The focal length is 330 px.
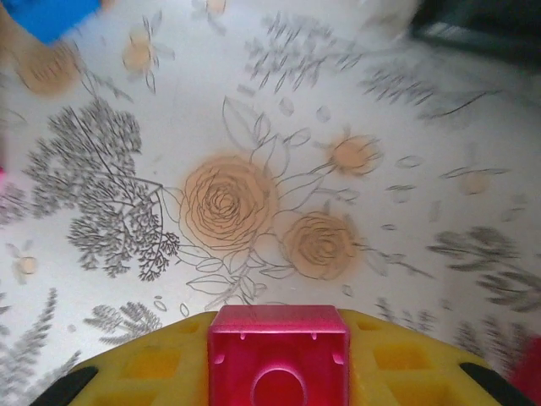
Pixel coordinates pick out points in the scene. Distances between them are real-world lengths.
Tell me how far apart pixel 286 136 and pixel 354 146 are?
0.03 meters

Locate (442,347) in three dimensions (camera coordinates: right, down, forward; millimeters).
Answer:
(36, 30, 69)

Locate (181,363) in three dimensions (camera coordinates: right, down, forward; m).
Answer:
(-0.018, 0.032, 0.066)

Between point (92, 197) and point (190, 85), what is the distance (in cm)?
6.5

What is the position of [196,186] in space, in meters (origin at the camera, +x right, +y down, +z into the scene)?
(-0.032, -0.007, 0.138)

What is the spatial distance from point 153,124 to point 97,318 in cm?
8.5

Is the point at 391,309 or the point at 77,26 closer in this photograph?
the point at 391,309

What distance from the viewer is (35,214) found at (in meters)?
0.14

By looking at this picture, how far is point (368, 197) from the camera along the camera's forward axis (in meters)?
0.13

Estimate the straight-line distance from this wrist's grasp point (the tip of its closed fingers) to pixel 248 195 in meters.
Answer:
0.06

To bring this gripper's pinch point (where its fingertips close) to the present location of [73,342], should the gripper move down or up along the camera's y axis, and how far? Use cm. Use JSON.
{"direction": "down", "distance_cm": 2.3}

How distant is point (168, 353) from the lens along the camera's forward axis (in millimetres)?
71

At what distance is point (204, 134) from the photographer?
0.14 metres

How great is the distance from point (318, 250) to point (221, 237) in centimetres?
3.9

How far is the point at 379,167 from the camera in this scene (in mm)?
133

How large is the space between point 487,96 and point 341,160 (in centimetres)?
6.4

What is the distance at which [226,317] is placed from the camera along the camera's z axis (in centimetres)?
8.1

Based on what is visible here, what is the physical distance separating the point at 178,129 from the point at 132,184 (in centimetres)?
3.1

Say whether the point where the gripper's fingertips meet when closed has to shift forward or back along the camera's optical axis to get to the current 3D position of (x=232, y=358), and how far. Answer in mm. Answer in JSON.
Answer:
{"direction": "back", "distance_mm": 18}

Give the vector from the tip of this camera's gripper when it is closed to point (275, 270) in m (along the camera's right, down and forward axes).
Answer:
(0.000, -0.009, 0.039)

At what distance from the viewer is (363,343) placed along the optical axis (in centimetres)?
7.1

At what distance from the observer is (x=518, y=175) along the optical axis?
5.04 inches

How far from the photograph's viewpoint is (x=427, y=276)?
0.13 m
